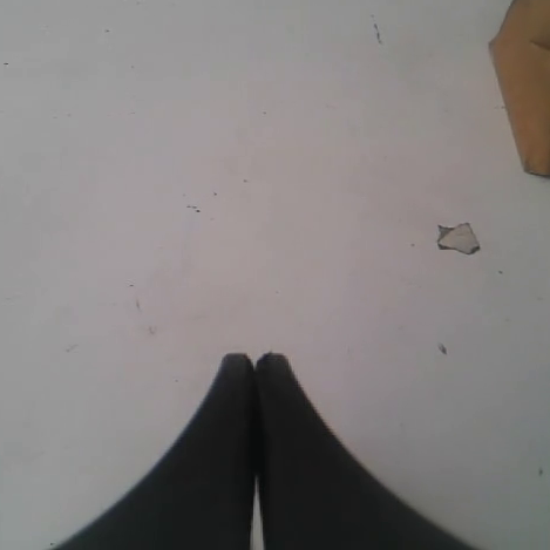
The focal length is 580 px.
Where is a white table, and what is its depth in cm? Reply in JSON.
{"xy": [108, 163], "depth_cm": 35.7}
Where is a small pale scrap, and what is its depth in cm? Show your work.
Pixel: (459, 236)
Endpoints: (438, 239), (476, 239)
Size in the image = 476 - 438 = 38 px
Actual size ≈ 2.1 cm
Distance from the camera = focal length · actual size / size in the image = 580 · 2.1 / 38 = 32.1 cm
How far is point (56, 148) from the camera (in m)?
0.366
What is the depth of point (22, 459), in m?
0.235
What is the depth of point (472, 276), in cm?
30.0
